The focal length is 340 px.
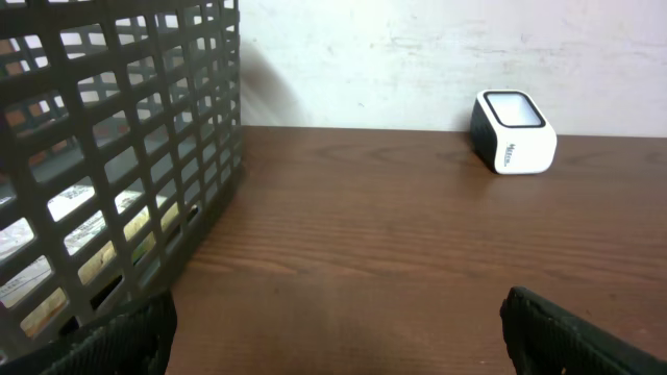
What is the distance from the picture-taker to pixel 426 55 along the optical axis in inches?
20.96

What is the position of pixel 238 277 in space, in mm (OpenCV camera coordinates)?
(-91, 84, 315)

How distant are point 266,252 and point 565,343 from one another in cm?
30.0

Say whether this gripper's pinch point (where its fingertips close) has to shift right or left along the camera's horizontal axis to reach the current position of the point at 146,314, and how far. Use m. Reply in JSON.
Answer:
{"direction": "left", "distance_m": 0.045}

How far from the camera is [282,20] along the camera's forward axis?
50.8cm

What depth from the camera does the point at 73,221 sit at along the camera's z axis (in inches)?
6.79

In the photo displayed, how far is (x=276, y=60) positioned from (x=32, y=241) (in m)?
0.451

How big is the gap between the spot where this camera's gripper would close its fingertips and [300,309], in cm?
20.6

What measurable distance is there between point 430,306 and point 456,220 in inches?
5.23

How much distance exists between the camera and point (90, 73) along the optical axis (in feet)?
0.553

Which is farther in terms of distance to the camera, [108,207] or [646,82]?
[646,82]

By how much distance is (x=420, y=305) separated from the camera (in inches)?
11.52

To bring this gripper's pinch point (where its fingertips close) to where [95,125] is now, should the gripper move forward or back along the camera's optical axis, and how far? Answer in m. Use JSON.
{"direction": "forward", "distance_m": 0.082}

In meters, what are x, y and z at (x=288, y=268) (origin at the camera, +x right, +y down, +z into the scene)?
(-0.046, 0.077, 0.326)

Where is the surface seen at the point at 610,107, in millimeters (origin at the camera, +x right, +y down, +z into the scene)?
(470, -137, 573)

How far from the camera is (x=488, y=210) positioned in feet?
1.333

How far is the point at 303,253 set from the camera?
343mm

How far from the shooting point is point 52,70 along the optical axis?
149 mm

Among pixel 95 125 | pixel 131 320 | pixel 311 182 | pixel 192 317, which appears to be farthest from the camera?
pixel 311 182

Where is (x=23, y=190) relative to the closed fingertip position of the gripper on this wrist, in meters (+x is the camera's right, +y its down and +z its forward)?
(-0.134, -0.033, 0.049)

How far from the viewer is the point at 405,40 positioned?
52.0cm

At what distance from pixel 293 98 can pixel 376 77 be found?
0.469 ft

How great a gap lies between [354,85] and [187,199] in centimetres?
35.5

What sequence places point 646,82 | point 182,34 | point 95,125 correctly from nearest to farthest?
1. point 95,125
2. point 182,34
3. point 646,82

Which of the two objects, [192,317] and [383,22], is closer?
[192,317]

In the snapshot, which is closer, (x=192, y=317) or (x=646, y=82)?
(x=192, y=317)

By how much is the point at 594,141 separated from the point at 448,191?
13.58 inches
